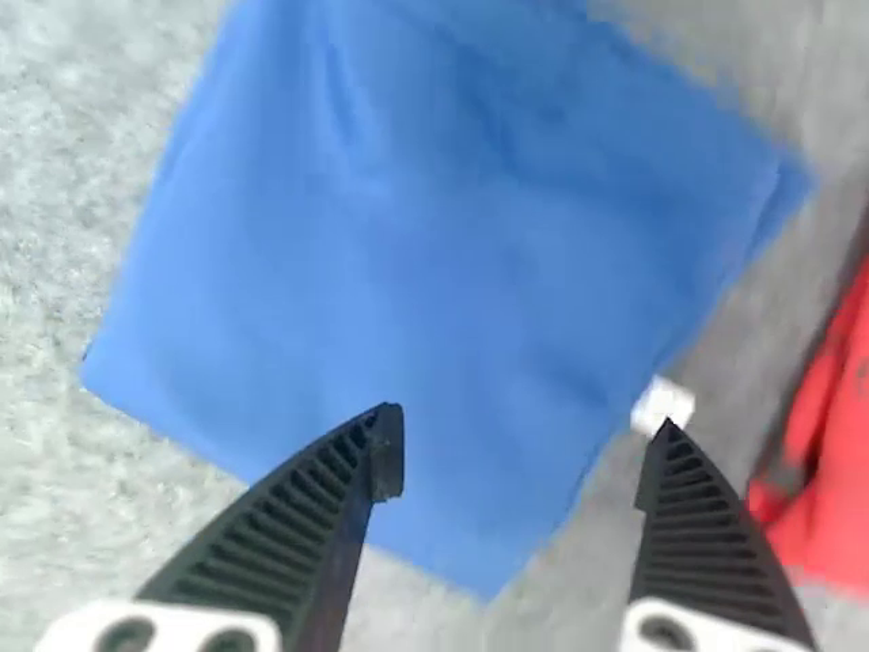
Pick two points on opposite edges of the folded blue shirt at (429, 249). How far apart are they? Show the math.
Actual size ≈ 16.4 cm
Edges: (183, 110), (652, 375)
Size in pixels = √((652 - 183)² + (375 - 110)²) = 539 px
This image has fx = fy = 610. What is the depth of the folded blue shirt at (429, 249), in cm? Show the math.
Distance = focal length × actual size / size in pixels = 610 × 16.4 / 539 = 18.6 cm
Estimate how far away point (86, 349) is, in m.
0.204
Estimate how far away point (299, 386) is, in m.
0.202
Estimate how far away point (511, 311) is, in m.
0.191
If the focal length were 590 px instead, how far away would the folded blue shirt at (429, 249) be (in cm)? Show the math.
Distance = focal length × actual size / size in pixels = 590 × 16.4 / 539 = 18.0 cm
